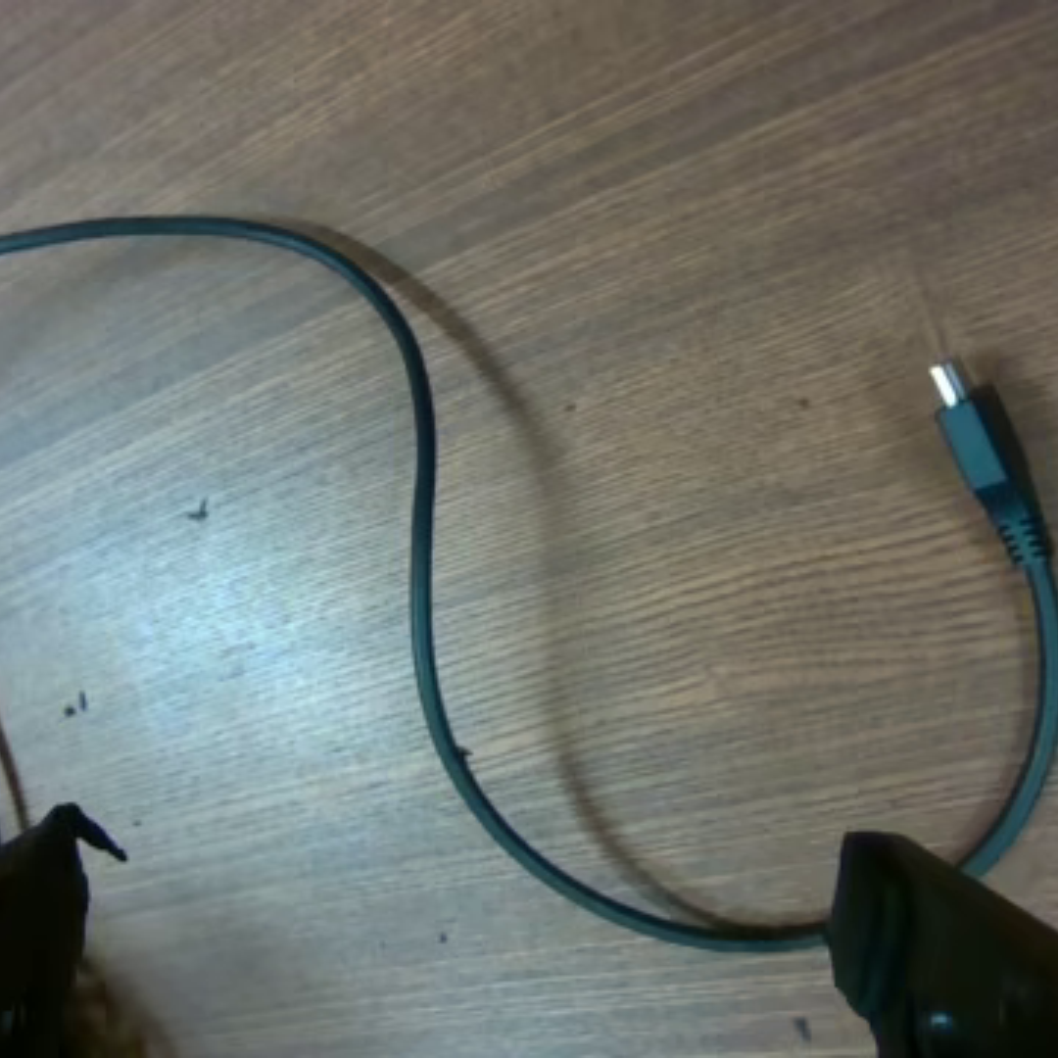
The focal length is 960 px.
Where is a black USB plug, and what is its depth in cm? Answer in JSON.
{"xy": [974, 424], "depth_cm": 21.6}
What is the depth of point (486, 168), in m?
0.280
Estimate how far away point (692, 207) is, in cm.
25.7
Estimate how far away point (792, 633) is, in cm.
24.9
